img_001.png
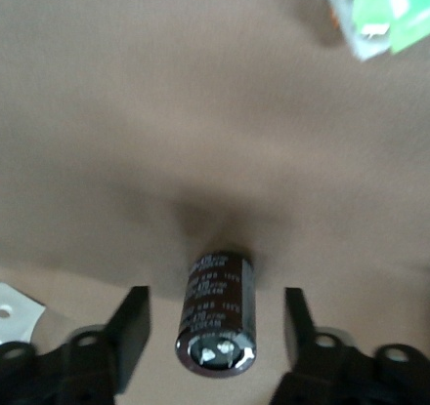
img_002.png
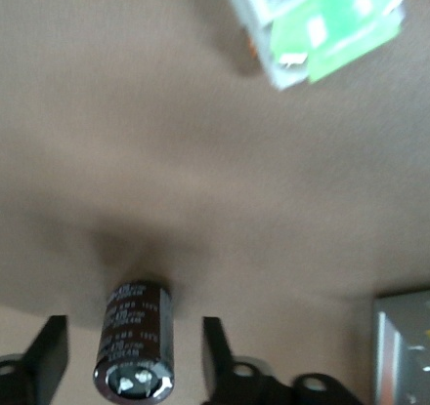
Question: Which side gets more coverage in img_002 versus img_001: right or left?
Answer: Right.

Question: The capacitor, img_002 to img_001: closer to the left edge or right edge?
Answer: Right edge.

